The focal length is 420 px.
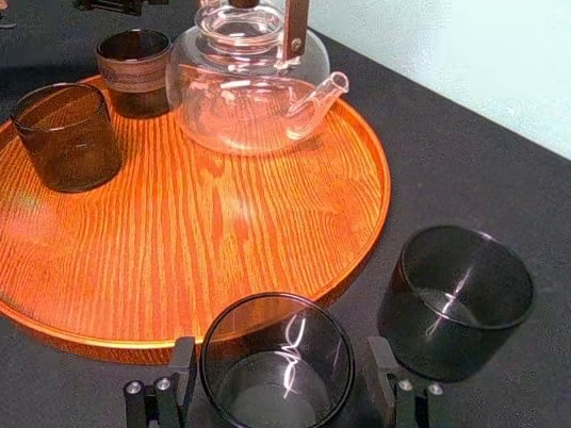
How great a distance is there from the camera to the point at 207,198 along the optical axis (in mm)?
325

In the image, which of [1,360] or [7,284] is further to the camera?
[7,284]

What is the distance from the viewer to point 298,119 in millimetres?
328

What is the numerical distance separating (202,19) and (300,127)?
11.8cm

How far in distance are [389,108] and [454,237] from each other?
22.0 centimetres

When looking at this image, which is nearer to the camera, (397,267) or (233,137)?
(397,267)

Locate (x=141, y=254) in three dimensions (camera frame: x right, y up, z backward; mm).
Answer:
(-99, -28, -281)

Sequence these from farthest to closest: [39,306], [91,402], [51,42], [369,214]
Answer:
[51,42]
[369,214]
[39,306]
[91,402]

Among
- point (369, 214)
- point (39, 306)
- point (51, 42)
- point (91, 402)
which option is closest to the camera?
point (91, 402)

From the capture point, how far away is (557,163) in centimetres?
37.1

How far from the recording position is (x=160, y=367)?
22.8cm

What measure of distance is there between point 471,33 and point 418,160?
14.3cm

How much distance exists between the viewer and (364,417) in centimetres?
21.3

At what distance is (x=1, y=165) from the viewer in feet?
1.12

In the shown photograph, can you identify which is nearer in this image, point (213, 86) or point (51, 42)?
point (213, 86)

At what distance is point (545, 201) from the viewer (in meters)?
0.34

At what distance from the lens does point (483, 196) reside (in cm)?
33.9

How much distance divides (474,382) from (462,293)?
0.06m

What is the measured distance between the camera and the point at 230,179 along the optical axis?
1.119 ft

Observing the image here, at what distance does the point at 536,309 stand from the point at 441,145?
0.17 m

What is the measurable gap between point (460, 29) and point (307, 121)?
0.667ft

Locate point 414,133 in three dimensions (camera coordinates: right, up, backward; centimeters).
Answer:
(12.0, 7.5, -39.8)

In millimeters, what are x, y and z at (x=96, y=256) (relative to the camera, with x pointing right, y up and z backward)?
(-129, -29, -278)
